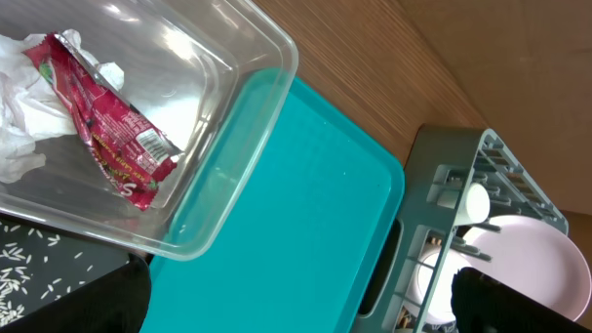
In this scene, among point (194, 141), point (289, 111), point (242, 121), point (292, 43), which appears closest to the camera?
point (292, 43)

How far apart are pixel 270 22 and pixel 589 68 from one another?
0.456 meters

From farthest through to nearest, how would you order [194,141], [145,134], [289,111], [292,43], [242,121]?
[289,111] → [194,141] → [242,121] → [145,134] → [292,43]

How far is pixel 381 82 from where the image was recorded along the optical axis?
1.515ft

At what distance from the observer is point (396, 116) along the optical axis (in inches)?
19.20

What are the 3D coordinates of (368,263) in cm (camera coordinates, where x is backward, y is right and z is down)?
(-47.0, 10.8, 14.4)

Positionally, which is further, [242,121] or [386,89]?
[386,89]

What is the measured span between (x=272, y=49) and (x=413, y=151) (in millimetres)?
336

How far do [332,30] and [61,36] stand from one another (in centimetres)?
29.5

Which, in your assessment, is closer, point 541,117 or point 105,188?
point 105,188

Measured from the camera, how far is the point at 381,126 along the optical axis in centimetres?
47.1

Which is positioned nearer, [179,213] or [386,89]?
[179,213]

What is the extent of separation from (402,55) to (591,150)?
0.428 metres

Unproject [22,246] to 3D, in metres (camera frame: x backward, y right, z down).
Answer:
(-0.248, -0.212, 0.062)

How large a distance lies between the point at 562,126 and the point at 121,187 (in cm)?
69.2

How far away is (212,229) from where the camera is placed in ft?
0.743

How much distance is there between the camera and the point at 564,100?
0.491m

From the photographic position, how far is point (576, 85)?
0.452m

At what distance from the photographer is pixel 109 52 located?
26.9 cm

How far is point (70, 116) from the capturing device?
23.3 centimetres

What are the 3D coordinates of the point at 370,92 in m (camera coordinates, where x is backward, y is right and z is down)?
(-0.450, 0.106, -0.106)

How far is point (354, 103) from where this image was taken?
43.5 cm

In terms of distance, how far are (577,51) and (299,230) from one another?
0.431 m
